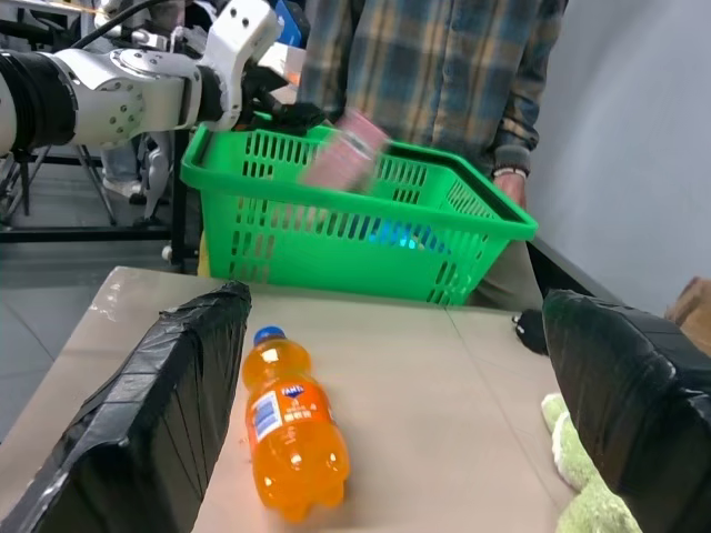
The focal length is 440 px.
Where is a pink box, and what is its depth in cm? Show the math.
Location: (347, 150)
Edges: (326, 143), (372, 174)
Apparent size = √((372 − 326)² + (174 − 143)²) = 55 px
Physical size ≈ 6.4 cm
Depth = focal length × physical size / apparent size = 440 × 6.4 / 55 = 51.2 cm
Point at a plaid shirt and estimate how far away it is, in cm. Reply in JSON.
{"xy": [444, 67], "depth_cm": 80.6}
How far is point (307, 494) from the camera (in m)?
0.269
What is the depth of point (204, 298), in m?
0.089
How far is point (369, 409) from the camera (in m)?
0.376
